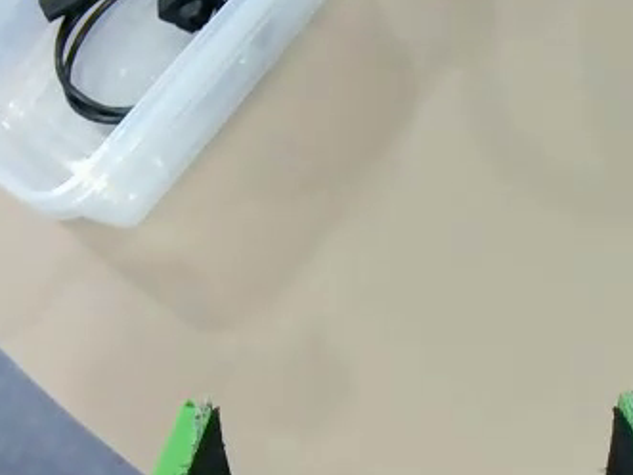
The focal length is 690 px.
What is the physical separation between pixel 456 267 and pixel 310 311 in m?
0.098

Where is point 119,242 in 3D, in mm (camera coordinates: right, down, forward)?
(-140, 3, 479)

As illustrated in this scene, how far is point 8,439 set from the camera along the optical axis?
1.397 meters

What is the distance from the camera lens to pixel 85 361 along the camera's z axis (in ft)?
1.513

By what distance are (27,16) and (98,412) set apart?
0.300 meters

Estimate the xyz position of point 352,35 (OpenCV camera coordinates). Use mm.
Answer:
(24, -148, 494)

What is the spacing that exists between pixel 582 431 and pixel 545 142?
0.195 meters

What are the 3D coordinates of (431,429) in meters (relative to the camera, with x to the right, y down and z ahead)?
(0.069, 0.119, 0.415)

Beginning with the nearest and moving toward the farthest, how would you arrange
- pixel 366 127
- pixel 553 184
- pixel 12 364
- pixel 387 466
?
pixel 387 466 → pixel 553 184 → pixel 366 127 → pixel 12 364

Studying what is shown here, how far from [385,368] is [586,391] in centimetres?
12.8

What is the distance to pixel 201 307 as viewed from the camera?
0.458m

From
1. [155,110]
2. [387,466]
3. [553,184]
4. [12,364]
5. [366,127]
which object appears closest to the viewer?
[155,110]

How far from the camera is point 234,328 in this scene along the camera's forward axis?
1.478ft

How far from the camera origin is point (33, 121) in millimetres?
502

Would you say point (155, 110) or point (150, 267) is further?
point (150, 267)

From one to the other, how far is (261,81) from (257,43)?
57 millimetres

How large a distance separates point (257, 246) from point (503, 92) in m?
0.200

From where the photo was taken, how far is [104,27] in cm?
51.5

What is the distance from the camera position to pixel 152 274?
1.539 feet

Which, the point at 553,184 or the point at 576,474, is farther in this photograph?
the point at 553,184

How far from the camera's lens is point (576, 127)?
0.451 metres

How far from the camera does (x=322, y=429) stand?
16.73 inches

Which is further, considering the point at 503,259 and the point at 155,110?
the point at 503,259
